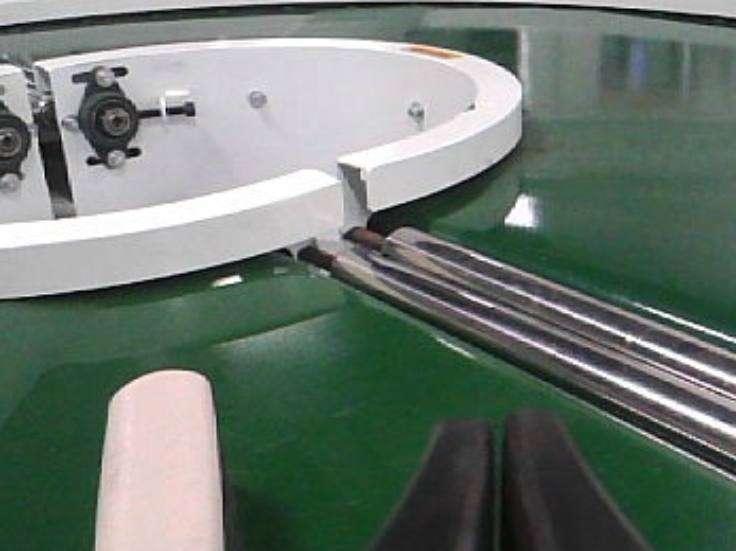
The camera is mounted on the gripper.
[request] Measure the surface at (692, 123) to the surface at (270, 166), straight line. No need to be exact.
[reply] 0.48 m
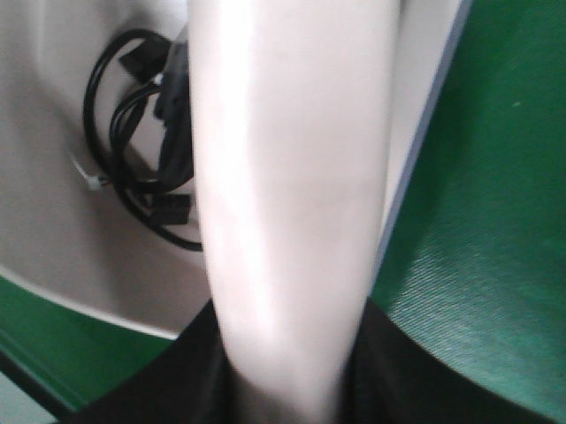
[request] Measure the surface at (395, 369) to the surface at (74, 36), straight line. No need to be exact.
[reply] 0.19 m
